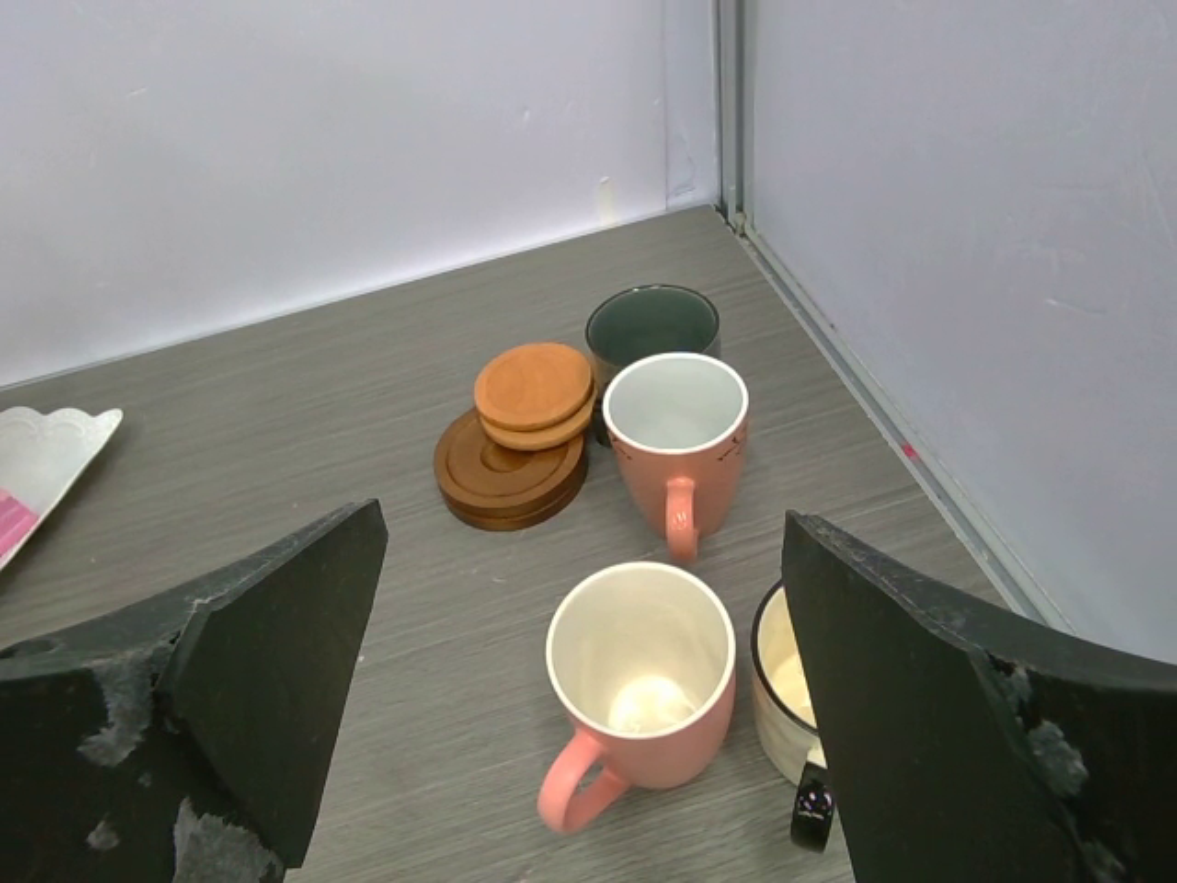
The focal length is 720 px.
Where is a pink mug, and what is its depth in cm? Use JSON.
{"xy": [639, 639], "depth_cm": 36.1}
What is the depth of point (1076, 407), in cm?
37.7
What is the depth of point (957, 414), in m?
0.482
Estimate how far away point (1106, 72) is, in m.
0.315
